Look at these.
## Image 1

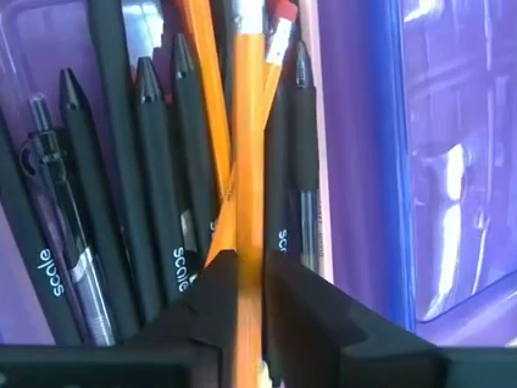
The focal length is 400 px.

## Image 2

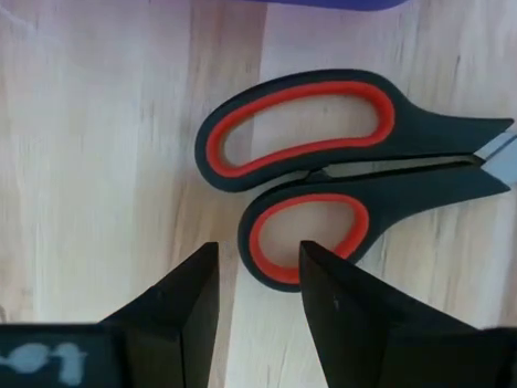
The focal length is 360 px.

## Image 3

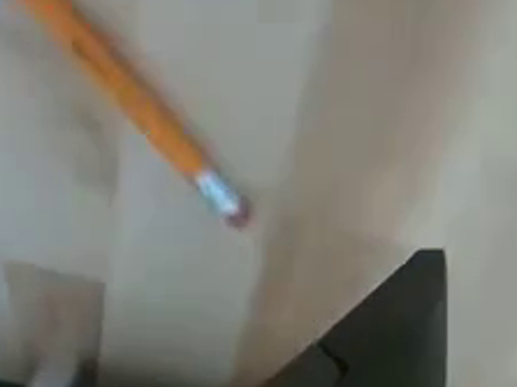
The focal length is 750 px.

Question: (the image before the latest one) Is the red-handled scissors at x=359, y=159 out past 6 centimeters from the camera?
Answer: Yes.

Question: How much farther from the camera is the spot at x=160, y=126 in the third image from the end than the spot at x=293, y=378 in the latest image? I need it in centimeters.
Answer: 5.5 centimeters.

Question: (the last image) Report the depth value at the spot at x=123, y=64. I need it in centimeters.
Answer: About 20.8 centimeters.

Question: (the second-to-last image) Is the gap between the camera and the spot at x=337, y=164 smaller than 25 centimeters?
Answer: Yes.

